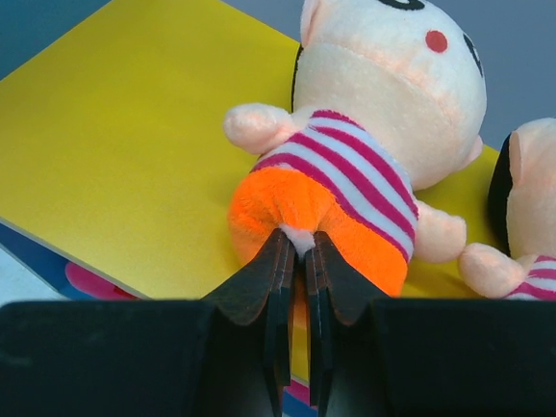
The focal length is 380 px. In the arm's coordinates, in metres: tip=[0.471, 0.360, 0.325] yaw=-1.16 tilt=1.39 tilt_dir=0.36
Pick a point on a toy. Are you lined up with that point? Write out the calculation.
Toy: at (366, 138)
Going straight down, the gripper lands at: (293, 232)
Error right in the picture ≈ 0.025 m
Error up in the picture ≈ 0.035 m
Picture right, in the arm's axes = (cos(yaw), sin(yaw)) = (cos(-1.16), sin(-1.16)) = (0.399, -0.917)
Picture up, in the arm's axes = (-sin(yaw), cos(yaw)) = (0.917, 0.399)
Move = error right × picture right + error up × picture up = 0.025 × (0.399, -0.917) + 0.035 × (0.917, 0.399) = (0.042, -0.009) m
New position = tip + move = (0.471, 0.360) + (0.042, -0.009) = (0.513, 0.351) m
Length of the move = √(0.042² + (-0.009)²) = 0.043 m
Lined up (within 0.02 m)? 0.043 ≥ 0.02, so no
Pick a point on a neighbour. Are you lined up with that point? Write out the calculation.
Neighbour: at (553, 195)
Going straight down, the gripper lands at: (293, 232)
Error right in the picture ≈ 0.119 m
Error up in the picture ≈ 0.022 m
Picture right, in the arm's axes = (cos(yaw), sin(yaw)) = (cos(-1.16), sin(-1.16)) = (0.399, -0.917)
Picture up, in the arm's axes = (-sin(yaw), cos(yaw)) = (0.917, 0.399)
Move = error right × picture right + error up × picture up = 0.119 × (0.399, -0.917) + 0.022 × (0.917, 0.399) = (0.068, -0.100) m
New position = tip + move = (0.471, 0.360) + (0.068, -0.100) = (0.539, 0.260) m
Length of the move = √(0.068² + (-0.100)²) = 0.121 m
Lined up (within 0.02 m)? 0.121 ≥ 0.02, so no
